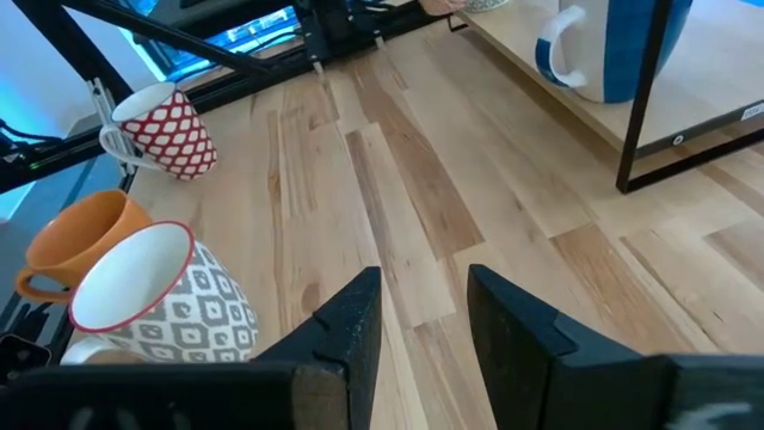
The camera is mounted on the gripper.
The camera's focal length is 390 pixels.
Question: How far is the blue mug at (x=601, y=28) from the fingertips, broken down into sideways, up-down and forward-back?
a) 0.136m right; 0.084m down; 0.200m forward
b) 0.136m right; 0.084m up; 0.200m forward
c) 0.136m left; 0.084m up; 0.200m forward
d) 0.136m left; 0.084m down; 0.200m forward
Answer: b)

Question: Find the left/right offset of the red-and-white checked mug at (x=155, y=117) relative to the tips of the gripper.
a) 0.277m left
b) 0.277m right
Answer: a)

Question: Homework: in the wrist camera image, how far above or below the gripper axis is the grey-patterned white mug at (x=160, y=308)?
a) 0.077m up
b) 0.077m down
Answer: b)

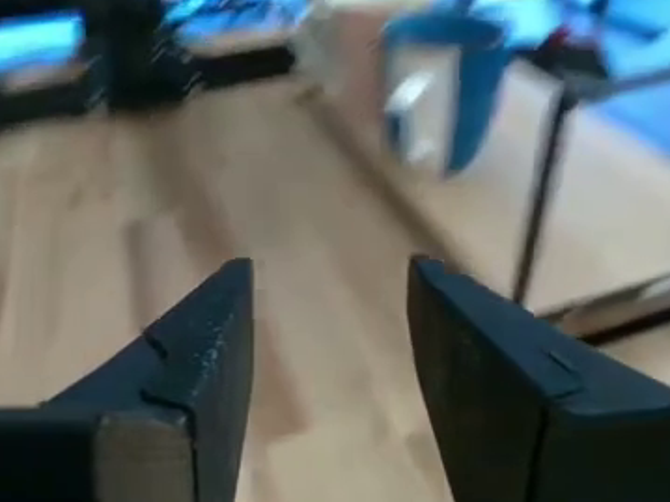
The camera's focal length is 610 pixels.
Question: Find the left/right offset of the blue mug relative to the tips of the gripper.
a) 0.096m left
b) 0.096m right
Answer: b)

